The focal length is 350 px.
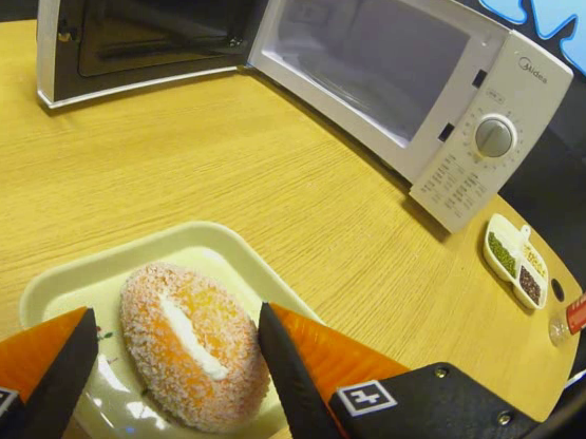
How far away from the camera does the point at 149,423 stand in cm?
12.8

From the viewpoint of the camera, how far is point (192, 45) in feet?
1.121

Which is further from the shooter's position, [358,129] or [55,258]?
[358,129]

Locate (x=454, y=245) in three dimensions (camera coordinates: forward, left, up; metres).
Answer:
(0.382, -0.199, -0.041)

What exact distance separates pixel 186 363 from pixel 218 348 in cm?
1.5

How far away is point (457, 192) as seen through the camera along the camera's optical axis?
35.0cm

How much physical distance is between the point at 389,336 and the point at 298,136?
26.7 centimetres

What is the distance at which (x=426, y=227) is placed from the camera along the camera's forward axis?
0.380 m

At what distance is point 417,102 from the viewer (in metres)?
0.394

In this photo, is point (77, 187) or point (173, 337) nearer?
point (173, 337)

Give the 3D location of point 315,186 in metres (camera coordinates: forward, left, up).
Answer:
(0.333, -0.023, 0.036)

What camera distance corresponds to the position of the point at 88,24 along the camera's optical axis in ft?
0.653

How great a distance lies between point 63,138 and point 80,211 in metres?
0.091

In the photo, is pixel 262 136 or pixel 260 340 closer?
pixel 260 340

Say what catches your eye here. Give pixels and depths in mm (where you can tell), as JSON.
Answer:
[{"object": "small divided dish", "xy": [517, 260]}, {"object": "cream tray", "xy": [120, 416], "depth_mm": 124}, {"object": "sugar-coated orange bun", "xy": [193, 346], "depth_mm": 130}, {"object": "wooden table", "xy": [91, 146], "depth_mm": 234}, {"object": "white microwave", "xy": [484, 146]}]

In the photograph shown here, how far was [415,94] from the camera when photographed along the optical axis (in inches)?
15.33

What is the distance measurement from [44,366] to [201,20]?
40.5 centimetres

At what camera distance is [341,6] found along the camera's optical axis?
1.231ft
